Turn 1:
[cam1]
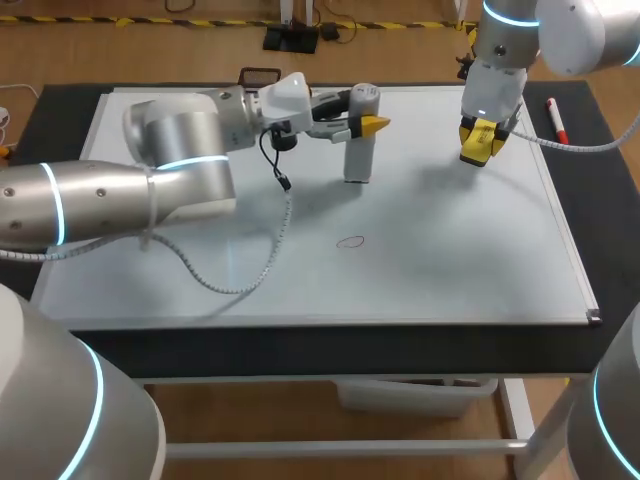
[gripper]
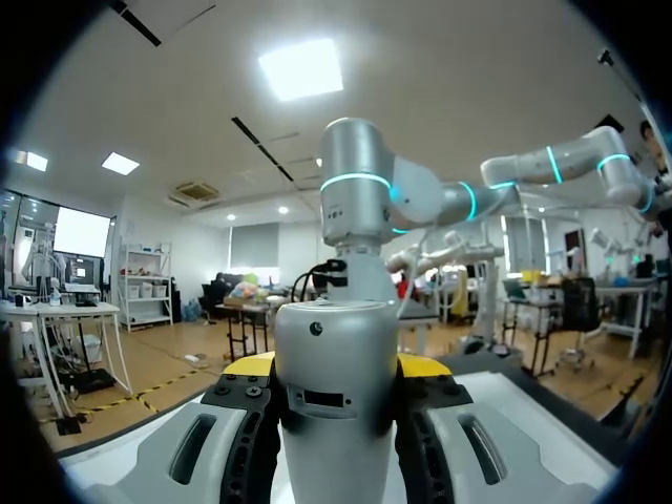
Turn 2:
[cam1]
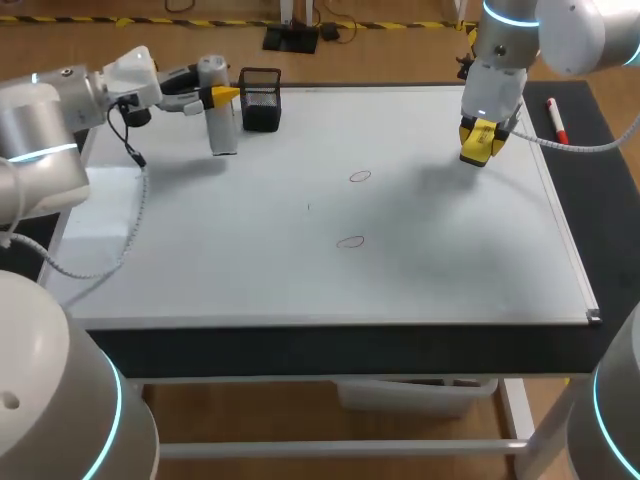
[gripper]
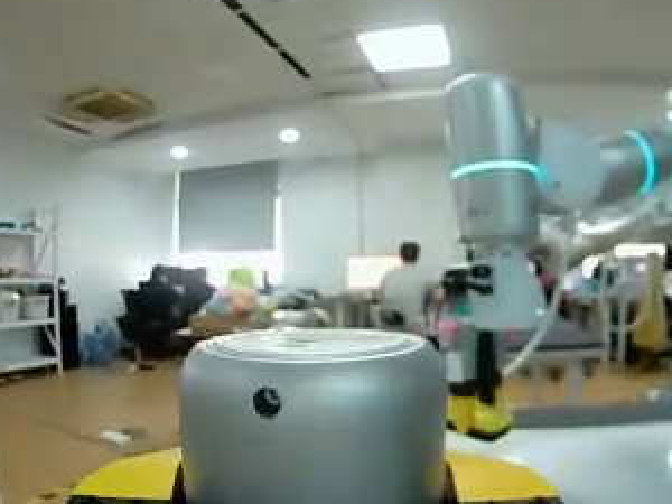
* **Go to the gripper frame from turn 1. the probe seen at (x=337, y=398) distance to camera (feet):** 0.2
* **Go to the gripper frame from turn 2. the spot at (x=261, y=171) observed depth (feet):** 17.7
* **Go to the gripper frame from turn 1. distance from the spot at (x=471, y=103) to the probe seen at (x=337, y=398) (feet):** 8.4
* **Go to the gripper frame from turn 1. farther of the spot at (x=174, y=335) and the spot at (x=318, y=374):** spot at (x=174, y=335)
